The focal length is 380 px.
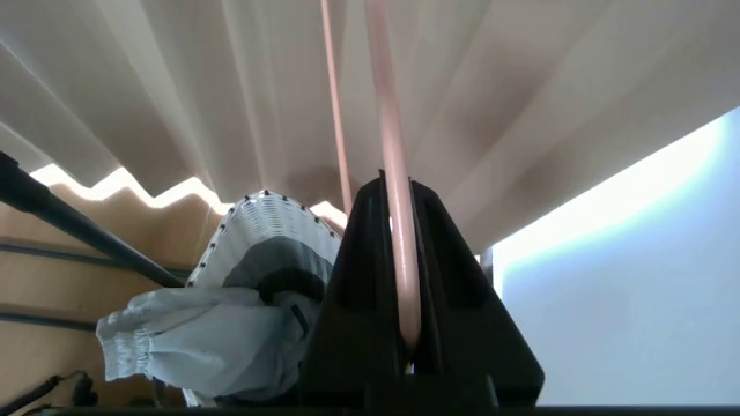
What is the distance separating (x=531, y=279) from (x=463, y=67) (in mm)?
546

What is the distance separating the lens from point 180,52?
55.5 centimetres

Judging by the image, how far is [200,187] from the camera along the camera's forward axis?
99.8 centimetres

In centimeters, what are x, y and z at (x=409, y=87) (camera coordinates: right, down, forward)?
(6.9, -20.1, 62.3)

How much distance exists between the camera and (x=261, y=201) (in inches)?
25.91

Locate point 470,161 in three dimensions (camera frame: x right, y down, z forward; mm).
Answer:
(224, -106, 830)

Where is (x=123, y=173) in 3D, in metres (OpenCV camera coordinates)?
(-0.630, -0.092, 0.966)

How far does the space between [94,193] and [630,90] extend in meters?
1.168

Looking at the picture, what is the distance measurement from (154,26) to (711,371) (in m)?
0.888

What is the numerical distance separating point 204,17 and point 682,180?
2.361 feet

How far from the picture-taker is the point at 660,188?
1.932ft

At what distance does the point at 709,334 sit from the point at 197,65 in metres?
0.835

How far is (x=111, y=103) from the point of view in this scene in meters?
0.660

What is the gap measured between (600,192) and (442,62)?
0.398 metres

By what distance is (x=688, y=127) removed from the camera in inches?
20.23

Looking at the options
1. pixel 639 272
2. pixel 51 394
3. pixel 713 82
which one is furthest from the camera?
pixel 51 394

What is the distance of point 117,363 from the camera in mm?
435

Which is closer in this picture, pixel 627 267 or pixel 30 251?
pixel 627 267

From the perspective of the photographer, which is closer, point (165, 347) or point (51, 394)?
point (165, 347)

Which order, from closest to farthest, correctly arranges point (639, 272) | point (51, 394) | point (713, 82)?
point (713, 82), point (639, 272), point (51, 394)

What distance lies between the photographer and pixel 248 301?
696 millimetres

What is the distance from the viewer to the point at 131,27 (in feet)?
1.664
